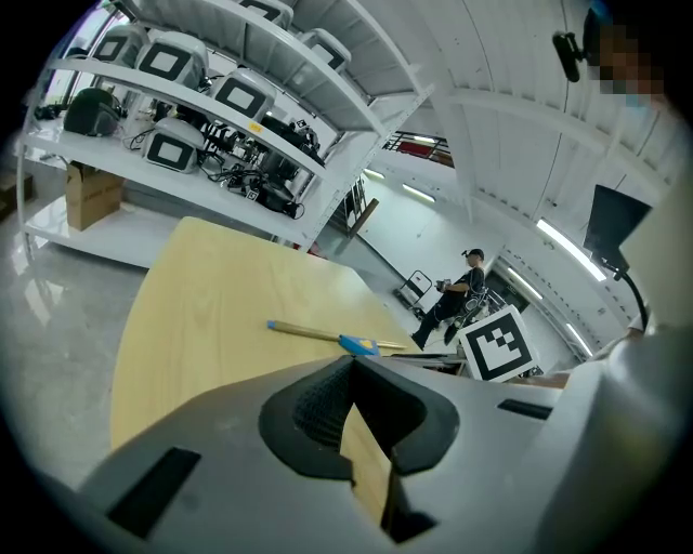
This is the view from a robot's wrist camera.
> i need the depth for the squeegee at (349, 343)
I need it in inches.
11.3
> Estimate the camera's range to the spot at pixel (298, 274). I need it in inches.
15.9
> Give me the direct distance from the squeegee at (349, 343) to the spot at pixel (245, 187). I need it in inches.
42.6
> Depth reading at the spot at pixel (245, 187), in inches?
33.0
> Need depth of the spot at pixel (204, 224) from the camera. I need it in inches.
11.9
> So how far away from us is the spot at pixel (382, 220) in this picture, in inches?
204.5
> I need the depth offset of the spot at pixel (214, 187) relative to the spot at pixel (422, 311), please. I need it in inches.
-122.7
